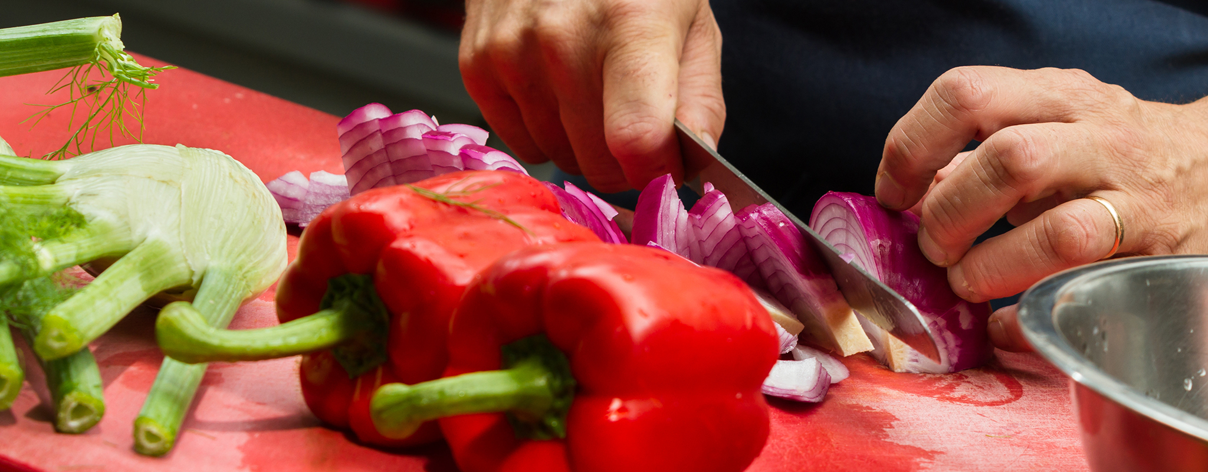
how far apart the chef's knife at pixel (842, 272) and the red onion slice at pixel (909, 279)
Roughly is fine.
0.04 m
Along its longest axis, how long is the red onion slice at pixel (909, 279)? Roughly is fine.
0.08 m
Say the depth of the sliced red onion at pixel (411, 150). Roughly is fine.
0.36 m
